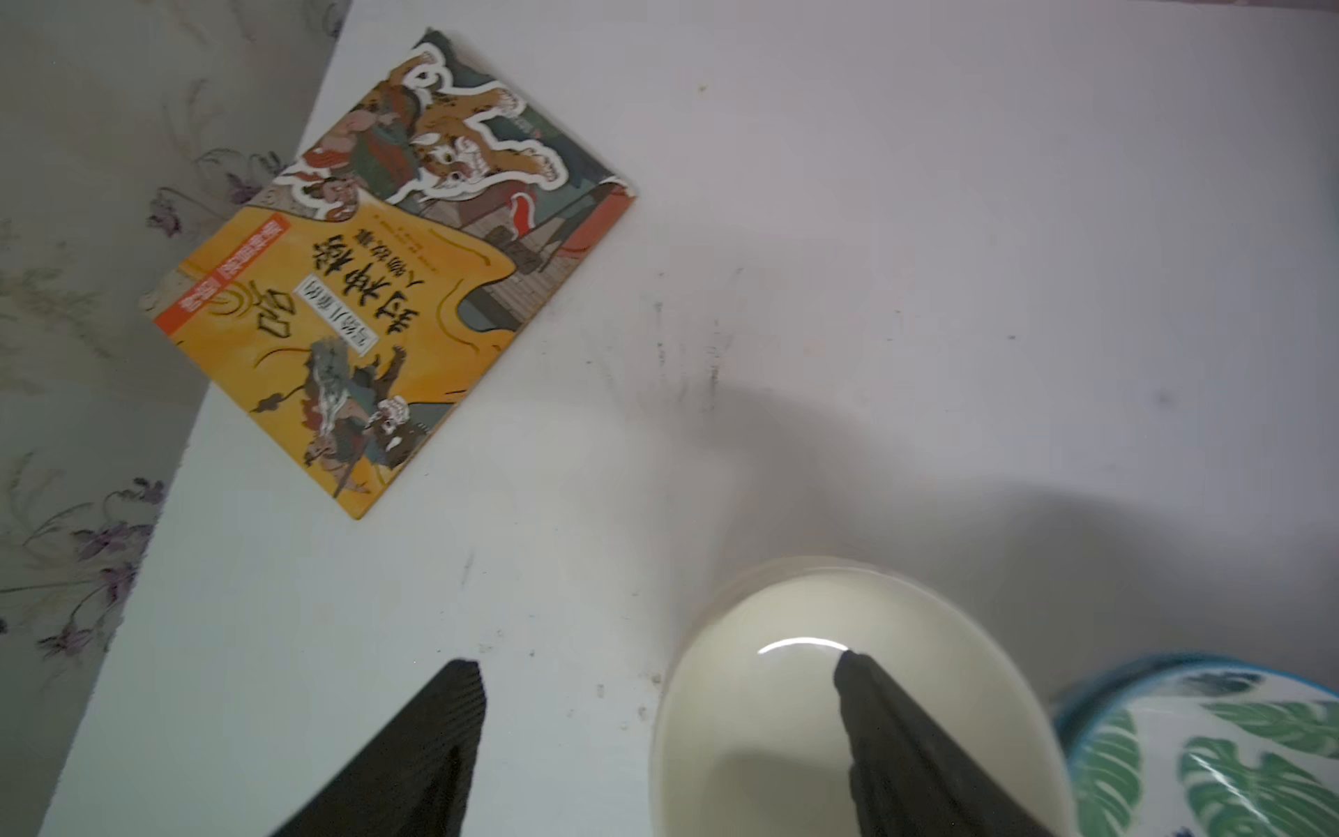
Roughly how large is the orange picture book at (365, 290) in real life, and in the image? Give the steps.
Real size ≈ 22.8 cm
Opposite edges: (248, 412), (538, 112)
Size in the image = sqrt((538 - 248)^2 + (412 - 112)^2) = 417 px
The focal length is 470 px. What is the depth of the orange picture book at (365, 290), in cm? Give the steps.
Depth = focal length * real size / size in the image = 470 * 22.8 / 417 = 25.7 cm
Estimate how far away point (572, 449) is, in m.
0.249
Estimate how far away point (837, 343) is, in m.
0.246
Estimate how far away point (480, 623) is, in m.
0.235
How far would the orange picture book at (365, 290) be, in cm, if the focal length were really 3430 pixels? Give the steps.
Depth = focal length * real size / size in the image = 3430 * 22.8 / 417 = 187.5 cm
